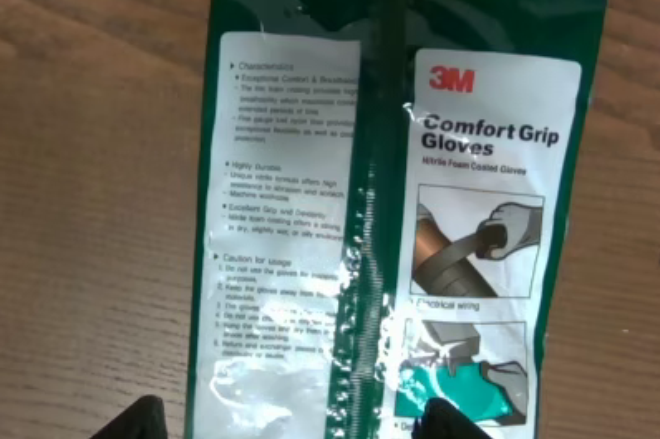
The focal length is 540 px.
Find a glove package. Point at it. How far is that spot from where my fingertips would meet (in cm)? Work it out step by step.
Where the fingertips would meet: at (282, 428), depth: about 9.5 cm
Glove package: at (403, 47), depth: about 18.4 cm
Forward = object depth - fingertip depth = 18.4 - 9.5 = 8.9 cm
Right of the fingertips: about 4.1 cm
Down from the fingertips: about -9.9 cm
Total distance = sqrt(forward^2 + right^2 + down^2) = sqrt(8.9^2 + 4.1^2 + (-9.9)^2) = 13.9 cm
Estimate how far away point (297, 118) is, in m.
0.187
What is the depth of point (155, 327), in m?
0.209
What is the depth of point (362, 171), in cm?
18.6
